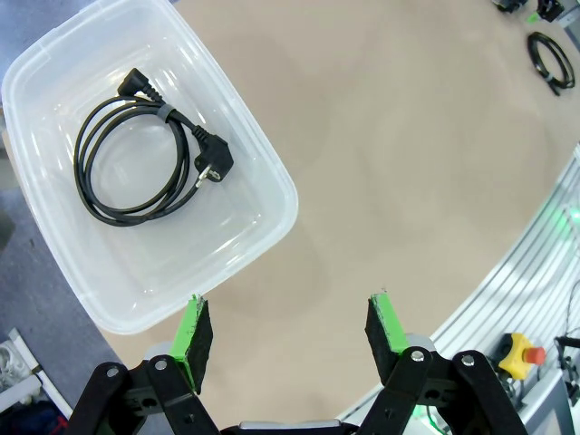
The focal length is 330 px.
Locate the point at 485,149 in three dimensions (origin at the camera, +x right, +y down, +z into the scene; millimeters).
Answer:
(306, -116, 440)

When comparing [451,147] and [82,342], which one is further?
[82,342]

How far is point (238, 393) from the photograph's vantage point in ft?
1.167

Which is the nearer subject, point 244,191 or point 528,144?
point 244,191

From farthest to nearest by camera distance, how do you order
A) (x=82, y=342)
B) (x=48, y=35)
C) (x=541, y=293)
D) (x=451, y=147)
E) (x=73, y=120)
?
(x=82, y=342), (x=541, y=293), (x=451, y=147), (x=73, y=120), (x=48, y=35)

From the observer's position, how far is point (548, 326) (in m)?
0.604

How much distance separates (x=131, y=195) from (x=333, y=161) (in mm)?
245

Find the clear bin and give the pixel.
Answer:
(273, 173)

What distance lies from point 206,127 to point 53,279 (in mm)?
1215

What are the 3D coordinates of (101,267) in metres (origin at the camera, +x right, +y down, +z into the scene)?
(-0.188, 0.044, 0.290)

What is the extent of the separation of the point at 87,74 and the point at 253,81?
22.1cm

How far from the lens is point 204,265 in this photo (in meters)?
0.361

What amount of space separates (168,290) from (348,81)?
0.353m

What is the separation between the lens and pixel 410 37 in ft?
1.446

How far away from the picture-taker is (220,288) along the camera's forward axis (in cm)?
36.5

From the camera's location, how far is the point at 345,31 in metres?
0.424

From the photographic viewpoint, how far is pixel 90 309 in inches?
9.16

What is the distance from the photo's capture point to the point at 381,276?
0.395 meters
